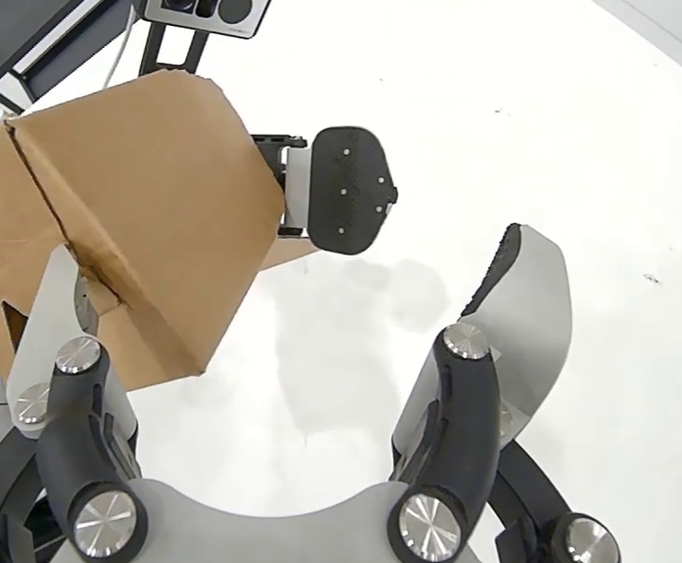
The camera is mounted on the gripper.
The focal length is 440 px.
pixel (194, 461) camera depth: 38 cm
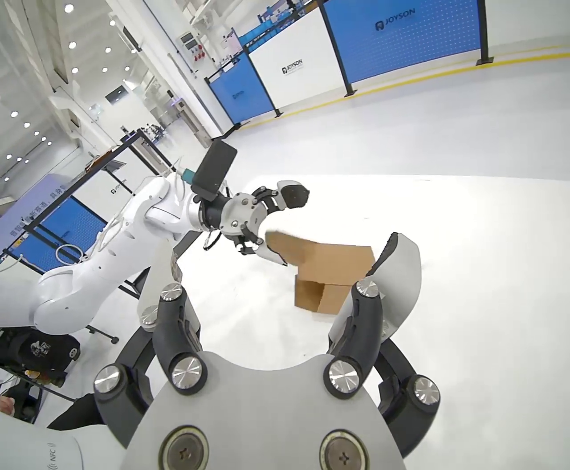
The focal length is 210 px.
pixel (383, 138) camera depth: 181 cm
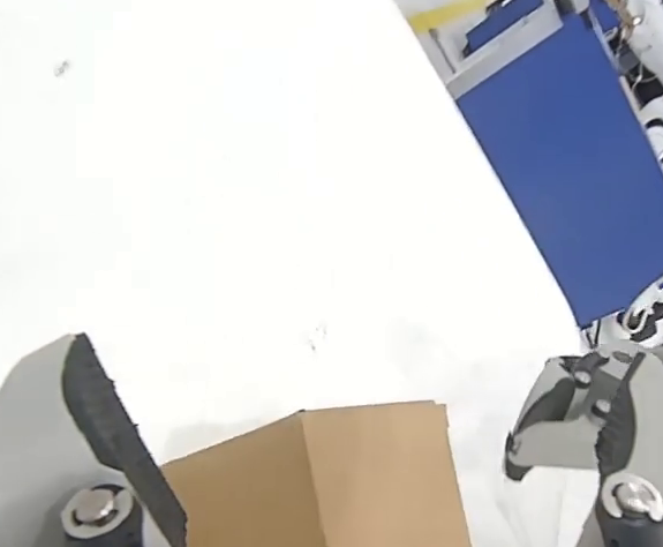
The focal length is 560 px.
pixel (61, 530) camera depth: 8 cm
